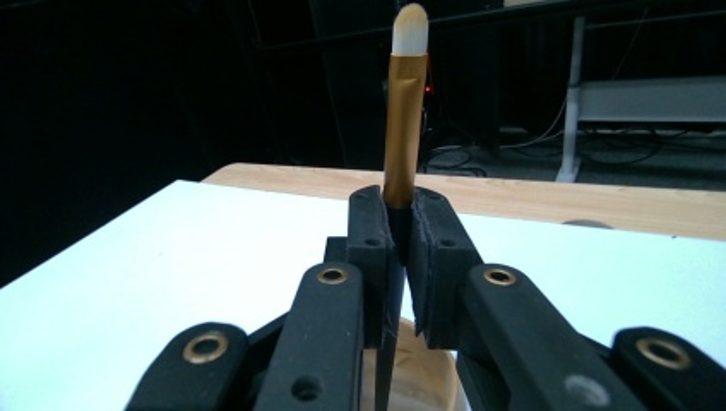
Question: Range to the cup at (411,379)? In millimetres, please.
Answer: About 170 mm.

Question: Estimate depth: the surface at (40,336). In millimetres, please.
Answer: About 327 mm.

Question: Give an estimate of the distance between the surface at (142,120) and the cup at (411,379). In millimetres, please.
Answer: About 1268 mm.

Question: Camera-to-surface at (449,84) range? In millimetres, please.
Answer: About 1798 mm.

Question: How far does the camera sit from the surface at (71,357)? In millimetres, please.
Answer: About 296 mm.

